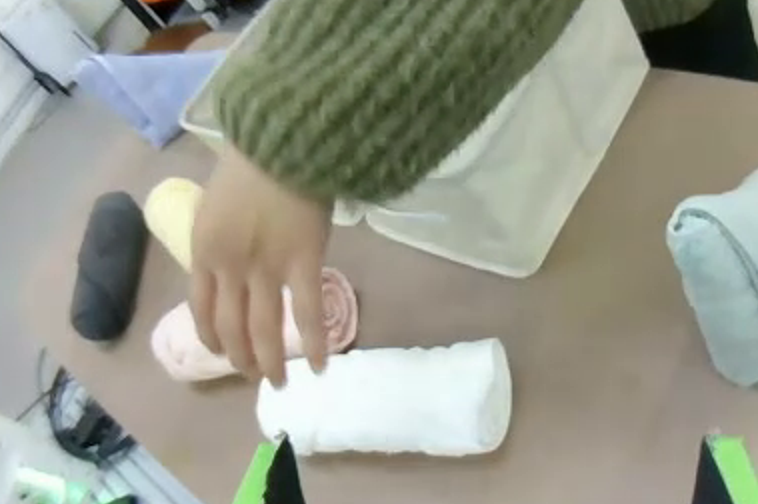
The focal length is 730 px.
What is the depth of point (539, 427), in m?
0.566
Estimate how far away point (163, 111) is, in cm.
100.7
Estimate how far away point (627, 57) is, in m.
0.671
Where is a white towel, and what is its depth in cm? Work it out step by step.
Pixel: (383, 401)
Endpoints: (380, 348), (389, 452)
Size in pixels = √((389 − 380)² + (452 − 348)²) = 104 px
Actual size ≈ 8.3 cm
Depth = focal length × actual size / size in pixels = 730 × 8.3 / 104 = 58.3 cm
